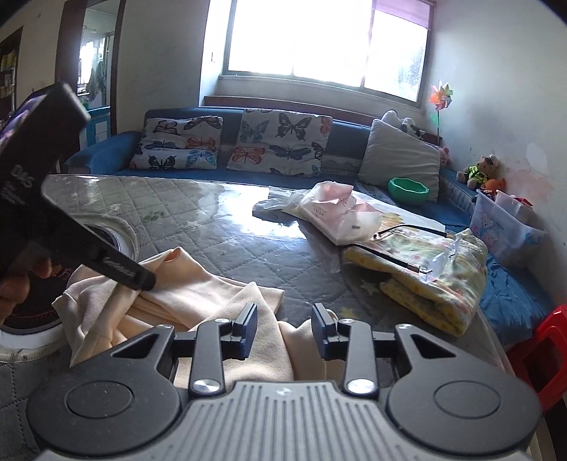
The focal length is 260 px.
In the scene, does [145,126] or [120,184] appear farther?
[145,126]

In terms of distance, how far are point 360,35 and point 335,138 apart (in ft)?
4.660

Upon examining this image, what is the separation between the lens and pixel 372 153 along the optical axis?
163.8 centimetres

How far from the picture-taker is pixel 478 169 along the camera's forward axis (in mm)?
1351

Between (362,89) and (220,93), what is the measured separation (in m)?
1.390

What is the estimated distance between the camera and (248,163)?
162.6cm

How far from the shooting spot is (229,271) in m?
0.307

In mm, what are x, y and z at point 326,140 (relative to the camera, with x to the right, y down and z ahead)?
(292, -706, 1656)

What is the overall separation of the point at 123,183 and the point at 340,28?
8.542 feet

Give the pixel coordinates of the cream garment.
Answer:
(198,294)

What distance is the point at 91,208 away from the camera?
39.4 cm

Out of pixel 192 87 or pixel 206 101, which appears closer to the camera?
pixel 192 87

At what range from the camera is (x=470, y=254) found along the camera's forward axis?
31.4 centimetres

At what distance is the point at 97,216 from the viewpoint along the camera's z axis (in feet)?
1.234

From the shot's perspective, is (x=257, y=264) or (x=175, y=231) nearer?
(x=257, y=264)

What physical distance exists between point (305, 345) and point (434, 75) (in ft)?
9.386

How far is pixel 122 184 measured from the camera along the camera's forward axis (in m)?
0.496

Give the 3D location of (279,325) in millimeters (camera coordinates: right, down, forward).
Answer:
(-3, 63, 203)
